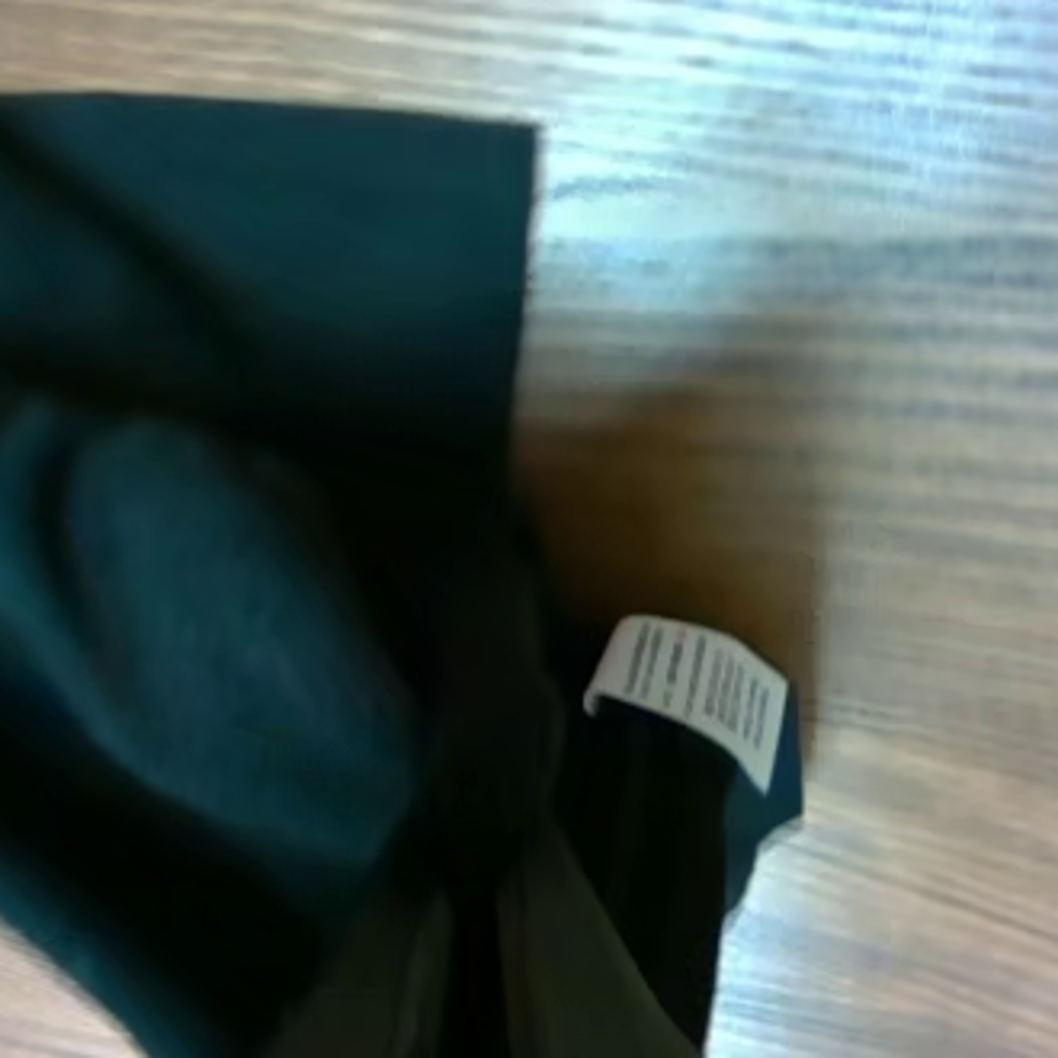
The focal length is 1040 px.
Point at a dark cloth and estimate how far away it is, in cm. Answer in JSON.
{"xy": [1, 453], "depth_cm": 26.1}
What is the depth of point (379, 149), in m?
0.24
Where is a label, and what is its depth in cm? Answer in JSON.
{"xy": [684, 671], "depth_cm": 21.8}
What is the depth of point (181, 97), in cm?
25.0
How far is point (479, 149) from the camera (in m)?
0.23
